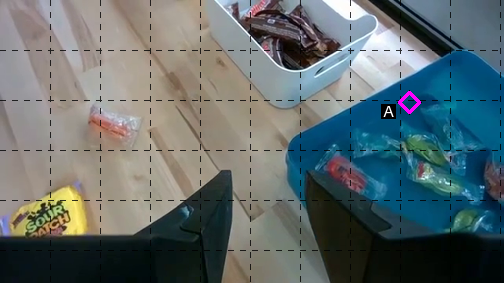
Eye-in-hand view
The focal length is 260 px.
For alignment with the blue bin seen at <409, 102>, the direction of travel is right.
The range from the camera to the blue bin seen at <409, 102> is 32 cm.
